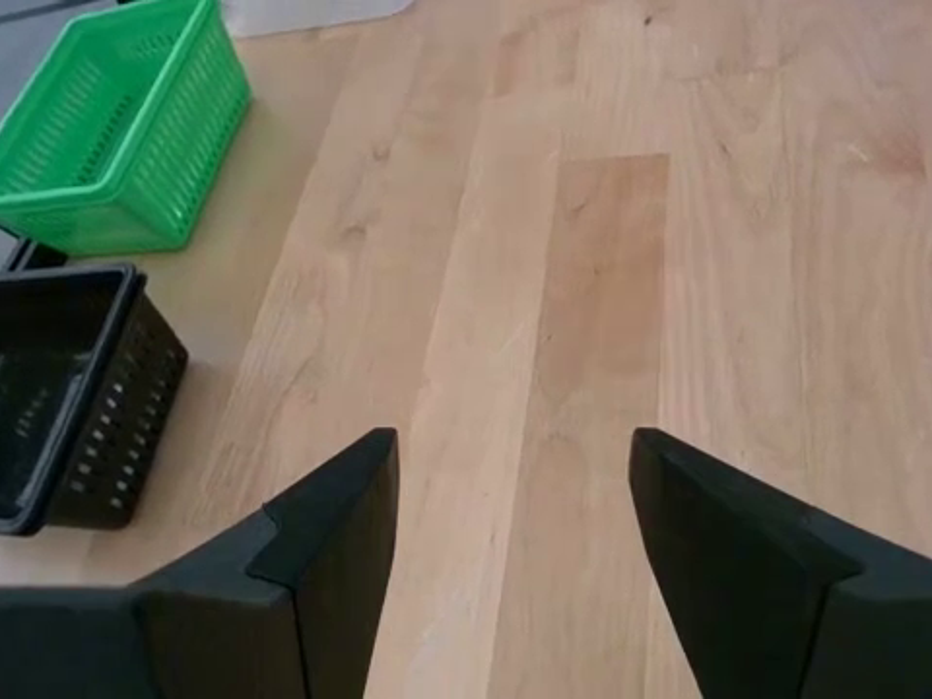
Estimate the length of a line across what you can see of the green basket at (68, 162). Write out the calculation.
Real size ≈ 11.7 cm
Opposite edges: (31, 80), (219, 162)
Size in pixels = √((219 - 31)² + (162 - 80)²) = 205 px
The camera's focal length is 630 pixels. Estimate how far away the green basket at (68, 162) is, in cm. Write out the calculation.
Depth = focal length · real size / size in pixels = 630 · 11.7 / 205 = 36.0 cm
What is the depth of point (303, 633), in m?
0.062
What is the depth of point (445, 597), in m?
0.213
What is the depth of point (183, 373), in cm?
30.2
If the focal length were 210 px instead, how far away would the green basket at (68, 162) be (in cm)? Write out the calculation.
Depth = focal length · real size / size in pixels = 210 · 11.7 / 205 = 12.0 cm
